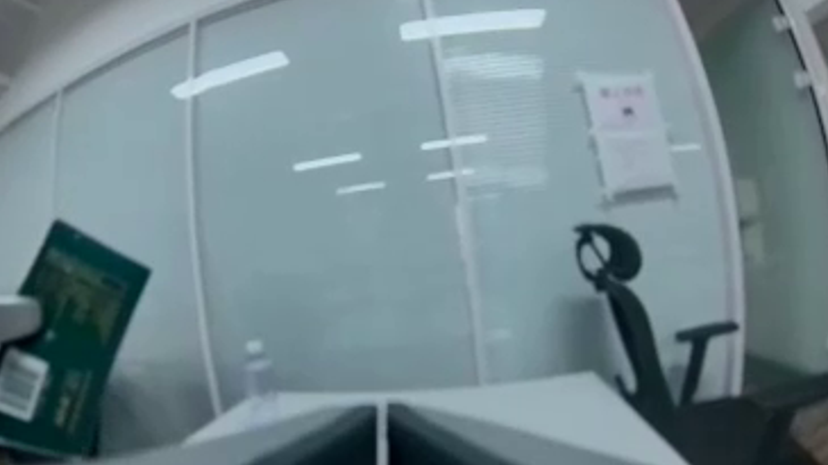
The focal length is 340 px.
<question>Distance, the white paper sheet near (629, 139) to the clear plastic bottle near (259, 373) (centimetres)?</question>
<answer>About 139.8 centimeters.</answer>
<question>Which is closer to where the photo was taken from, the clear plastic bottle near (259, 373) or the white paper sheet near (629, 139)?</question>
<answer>The clear plastic bottle.</answer>
